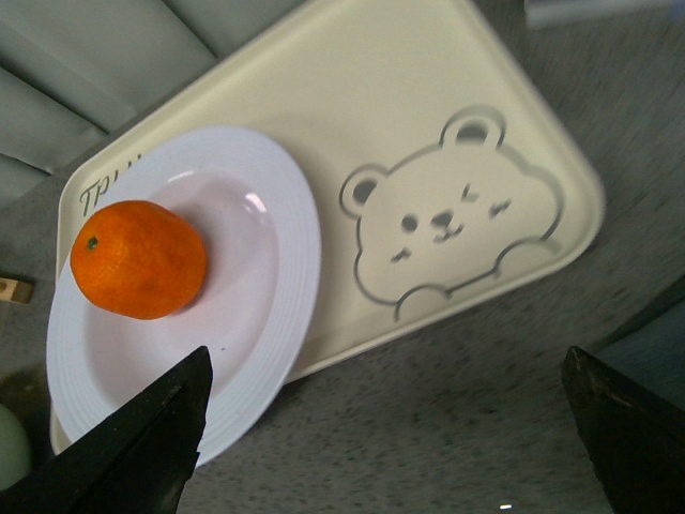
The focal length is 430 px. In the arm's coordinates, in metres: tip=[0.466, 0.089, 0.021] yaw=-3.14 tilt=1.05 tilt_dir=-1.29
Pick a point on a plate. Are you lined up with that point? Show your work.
Plate: at (229, 179)
Going straight down, the gripper lands at: (470, 417)
Offset right in the image ≈ -0.136 m
Offset up in the image ≈ 0.154 m
Image right, in the arm's axes = (cos(yaw), sin(yaw)) = (cos(-3.14), sin(-3.14)) = (-1.000, -0.002)
Image up, in the arm's axes = (-sin(yaw), cos(yaw)) = (0.002, -1.000)
Move = offset right × image right + offset up × image up = -0.136 × (-1.000, -0.002) + 0.154 × (0.002, -1.000) = (0.136, -0.154) m
New position = tip + move = (0.466, 0.089) + (0.136, -0.154) = (0.602, -0.065) m
Distance to move = √(0.136² + (-0.154)²) = 0.205 m
Lined up (within 0.02 m)? 0.205 ≥ 0.02, so no
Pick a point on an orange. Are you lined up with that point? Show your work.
Orange: at (139, 257)
Going straight down, the gripper lands at: (470, 417)
Offset right in the image ≈ -0.160 m
Offset up in the image ≈ 0.082 m
Image right, in the arm's axes = (cos(yaw), sin(yaw)) = (cos(-3.14), sin(-3.14)) = (-1.000, -0.002)
Image up, in the arm's axes = (-sin(yaw), cos(yaw)) = (0.002, -1.000)
Move = offset right × image right + offset up × image up = -0.160 × (-1.000, -0.002) + 0.082 × (0.002, -1.000) = (0.160, -0.082) m
New position = tip + move = (0.466, 0.089) + (0.160, -0.082) = (0.626, 0.007) m
Distance to move = √(0.160² + (-0.082)²) = 0.180 m
Lined up (within 0.02 m)? 0.180 ≥ 0.02, so no
